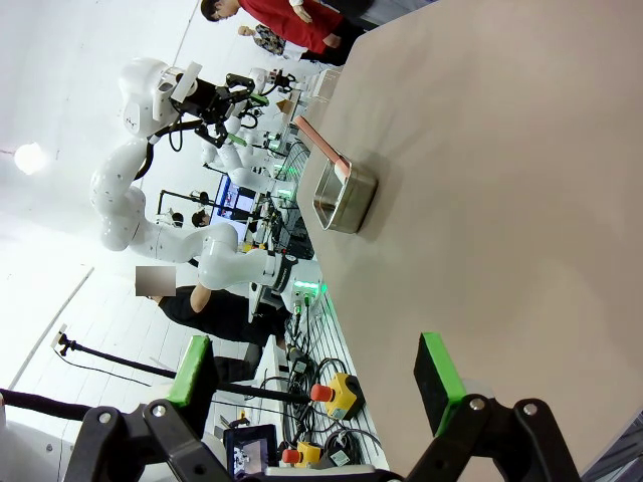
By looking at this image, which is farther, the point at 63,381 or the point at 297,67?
the point at 297,67

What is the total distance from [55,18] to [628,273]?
5.80 m

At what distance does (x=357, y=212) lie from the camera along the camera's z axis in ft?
2.00

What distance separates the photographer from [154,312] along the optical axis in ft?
12.87

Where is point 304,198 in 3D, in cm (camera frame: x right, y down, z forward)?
(-5.8, -15.3, 112.0)

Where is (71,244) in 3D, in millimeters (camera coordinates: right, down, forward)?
(-3445, -42, 4136)

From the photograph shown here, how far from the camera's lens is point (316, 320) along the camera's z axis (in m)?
1.15

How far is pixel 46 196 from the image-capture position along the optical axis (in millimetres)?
3895

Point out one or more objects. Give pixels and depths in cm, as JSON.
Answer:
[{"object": "pan", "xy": [344, 199], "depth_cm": 58.9}]

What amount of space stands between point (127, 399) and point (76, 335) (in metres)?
0.91

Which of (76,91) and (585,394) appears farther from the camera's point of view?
(76,91)

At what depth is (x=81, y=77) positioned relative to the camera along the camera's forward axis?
3.62m

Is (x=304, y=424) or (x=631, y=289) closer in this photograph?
(x=631, y=289)

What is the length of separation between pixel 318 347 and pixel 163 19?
467.9 centimetres

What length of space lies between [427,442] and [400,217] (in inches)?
11.88

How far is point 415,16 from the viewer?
62.9 cm

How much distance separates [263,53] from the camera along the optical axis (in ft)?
14.38

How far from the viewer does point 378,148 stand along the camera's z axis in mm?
649
